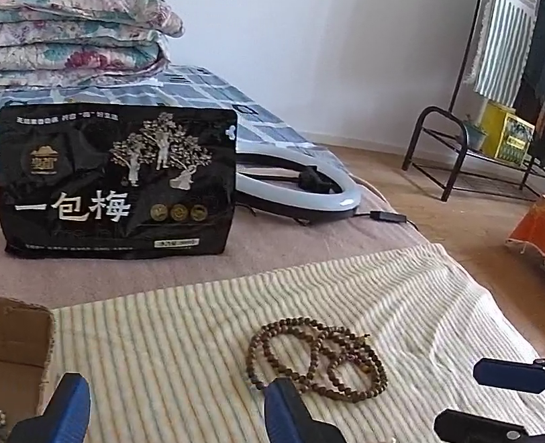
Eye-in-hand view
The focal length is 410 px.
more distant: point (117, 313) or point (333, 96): point (333, 96)
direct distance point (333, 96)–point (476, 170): 1.193 metres
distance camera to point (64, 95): 0.920 metres
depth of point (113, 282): 0.358 metres
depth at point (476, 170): 2.491 metres
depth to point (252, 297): 0.391 metres
